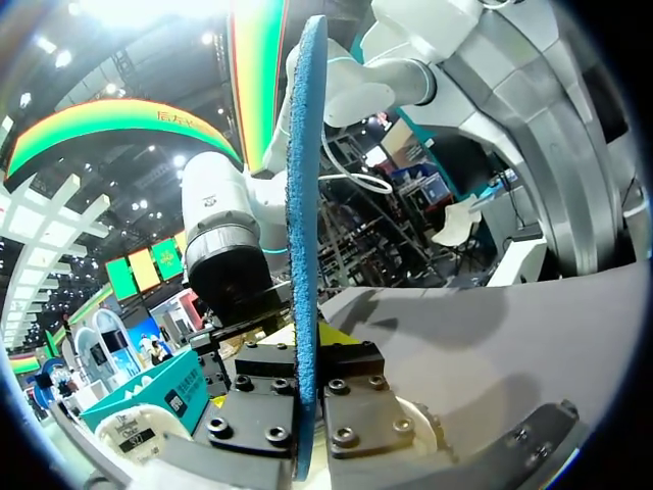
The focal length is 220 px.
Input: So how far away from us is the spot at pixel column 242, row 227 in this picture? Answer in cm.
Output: 16.7 cm
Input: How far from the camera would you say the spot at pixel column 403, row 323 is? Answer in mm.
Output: 368 mm
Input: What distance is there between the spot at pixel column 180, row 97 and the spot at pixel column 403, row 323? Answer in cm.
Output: 555.2 cm
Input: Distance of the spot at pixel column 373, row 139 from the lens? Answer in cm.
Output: 675.0 cm
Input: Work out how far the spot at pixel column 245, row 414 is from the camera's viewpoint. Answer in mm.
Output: 48 mm
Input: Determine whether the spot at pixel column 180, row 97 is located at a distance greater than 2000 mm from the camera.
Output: Yes
